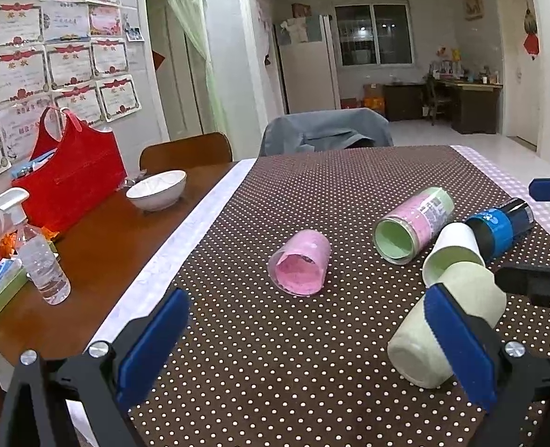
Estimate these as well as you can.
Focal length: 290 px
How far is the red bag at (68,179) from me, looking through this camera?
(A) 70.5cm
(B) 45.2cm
A
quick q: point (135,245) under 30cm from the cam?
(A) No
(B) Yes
A
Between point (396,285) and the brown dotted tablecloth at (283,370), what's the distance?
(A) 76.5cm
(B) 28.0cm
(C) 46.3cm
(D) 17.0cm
D
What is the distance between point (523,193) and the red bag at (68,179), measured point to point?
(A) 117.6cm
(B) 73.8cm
A
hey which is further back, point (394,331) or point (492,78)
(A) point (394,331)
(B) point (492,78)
B
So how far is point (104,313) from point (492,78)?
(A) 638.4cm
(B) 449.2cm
B
